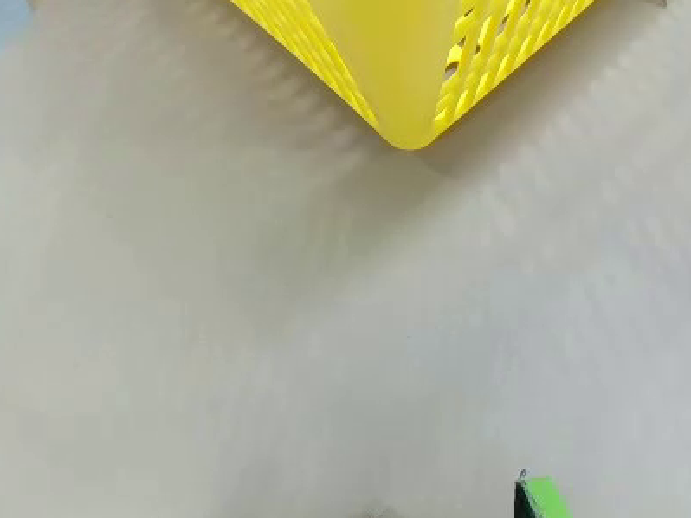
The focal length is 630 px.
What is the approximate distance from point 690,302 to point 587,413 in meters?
0.06

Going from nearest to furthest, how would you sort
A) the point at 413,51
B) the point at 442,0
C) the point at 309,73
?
the point at 442,0 < the point at 413,51 < the point at 309,73

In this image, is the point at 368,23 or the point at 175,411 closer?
the point at 368,23

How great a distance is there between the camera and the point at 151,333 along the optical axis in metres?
0.26

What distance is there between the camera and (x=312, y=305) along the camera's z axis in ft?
0.82

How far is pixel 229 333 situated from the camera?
253 millimetres

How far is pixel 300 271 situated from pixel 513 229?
0.09m

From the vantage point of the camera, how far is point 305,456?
238 mm

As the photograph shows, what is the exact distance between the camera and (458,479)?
0.23 m

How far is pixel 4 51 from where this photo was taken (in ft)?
1.01

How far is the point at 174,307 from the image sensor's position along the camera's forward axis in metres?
0.26

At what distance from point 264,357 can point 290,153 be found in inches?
3.45

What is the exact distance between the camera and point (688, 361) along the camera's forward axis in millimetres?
227

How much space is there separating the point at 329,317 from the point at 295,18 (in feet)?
0.38

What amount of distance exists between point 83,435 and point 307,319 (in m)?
0.11

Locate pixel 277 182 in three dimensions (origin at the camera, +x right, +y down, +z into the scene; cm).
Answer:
(-2.8, -3.3, 26.5)

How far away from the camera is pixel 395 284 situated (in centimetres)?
24.8

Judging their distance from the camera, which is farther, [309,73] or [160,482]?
[309,73]

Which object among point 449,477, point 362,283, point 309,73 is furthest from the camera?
point 309,73

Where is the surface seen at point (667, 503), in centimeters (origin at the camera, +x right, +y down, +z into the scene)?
(13.1, 9.4, 21.5)

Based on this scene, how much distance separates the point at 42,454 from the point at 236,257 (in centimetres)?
12.8

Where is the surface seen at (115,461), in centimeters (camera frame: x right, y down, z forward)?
(-9.8, 8.6, 24.6)

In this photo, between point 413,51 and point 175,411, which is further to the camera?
point 175,411
